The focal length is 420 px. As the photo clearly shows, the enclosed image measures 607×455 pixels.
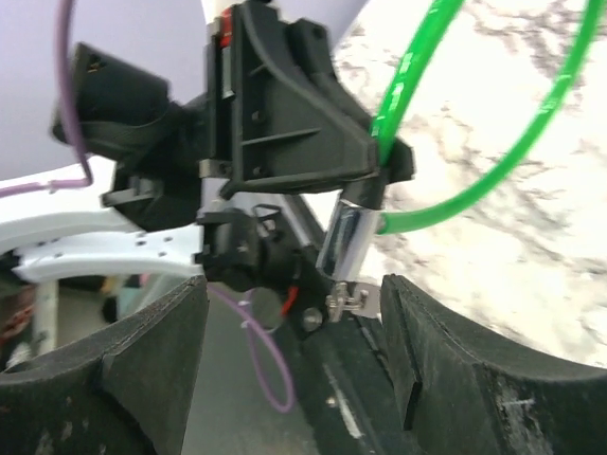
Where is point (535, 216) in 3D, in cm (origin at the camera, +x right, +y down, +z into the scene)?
(20.6, -1.0, 36.2)

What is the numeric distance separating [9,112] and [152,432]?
25.31 inches

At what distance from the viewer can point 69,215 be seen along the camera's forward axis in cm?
36.5

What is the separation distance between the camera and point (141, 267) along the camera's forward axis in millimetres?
472

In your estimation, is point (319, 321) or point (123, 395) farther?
point (319, 321)

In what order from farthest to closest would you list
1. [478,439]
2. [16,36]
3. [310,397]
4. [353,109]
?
[16,36], [310,397], [353,109], [478,439]

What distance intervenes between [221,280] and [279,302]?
0.117 meters

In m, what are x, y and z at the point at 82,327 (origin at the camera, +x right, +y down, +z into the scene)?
(-1.223, 0.553, 2.296)

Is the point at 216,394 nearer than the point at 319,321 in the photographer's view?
No

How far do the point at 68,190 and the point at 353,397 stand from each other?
351 millimetres

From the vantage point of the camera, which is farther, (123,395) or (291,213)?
(291,213)

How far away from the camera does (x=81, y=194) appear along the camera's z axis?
0.362m

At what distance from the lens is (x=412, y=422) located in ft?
0.357

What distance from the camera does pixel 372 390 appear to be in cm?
43.9

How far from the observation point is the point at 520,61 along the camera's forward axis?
0.411m

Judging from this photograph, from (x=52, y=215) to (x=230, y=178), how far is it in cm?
22.6

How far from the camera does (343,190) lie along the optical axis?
0.618 ft

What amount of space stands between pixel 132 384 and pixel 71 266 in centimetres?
42.6

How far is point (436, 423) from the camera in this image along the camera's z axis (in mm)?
89

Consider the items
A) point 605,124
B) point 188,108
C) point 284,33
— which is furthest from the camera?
point 605,124

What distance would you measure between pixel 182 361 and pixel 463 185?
37.1 cm

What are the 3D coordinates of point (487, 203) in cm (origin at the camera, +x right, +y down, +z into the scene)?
(17.9, -2.3, 39.8)

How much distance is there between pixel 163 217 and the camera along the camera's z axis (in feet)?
1.152
